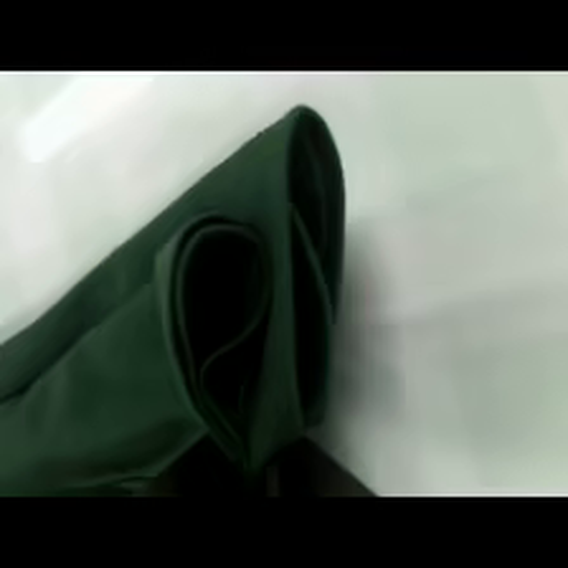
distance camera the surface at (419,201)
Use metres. 0.161m
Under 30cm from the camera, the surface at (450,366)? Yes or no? yes
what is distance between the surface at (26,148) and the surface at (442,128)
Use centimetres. 19.5cm
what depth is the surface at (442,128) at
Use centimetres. 15.9cm
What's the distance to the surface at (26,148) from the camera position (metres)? 0.272m
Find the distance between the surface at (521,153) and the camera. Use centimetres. 14.8cm
